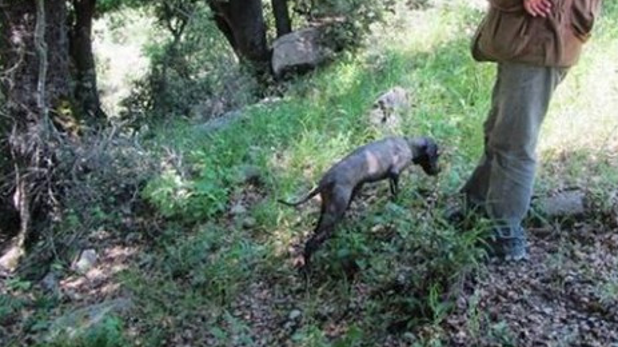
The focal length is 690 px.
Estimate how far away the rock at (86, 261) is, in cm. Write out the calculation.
Endpoints: (94, 249), (77, 272)
Actual size ~ 18.2 cm
Apparent size = sqrt((94 - 77)**2 + (272 - 249)**2) = 29 px
Distance from the camera = focal length * actual size / apparent size = 690 * 18.2 / 29 = 433.0 cm
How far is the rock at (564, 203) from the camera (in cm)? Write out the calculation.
Endpoints: (536, 208), (584, 200)
Actual size ~ 23.5 cm
Apparent size = sqrt((584 - 536)**2 + (208 - 200)**2) = 49 px
Distance from the camera = focal length * actual size / apparent size = 690 * 23.5 / 49 = 330.9 cm
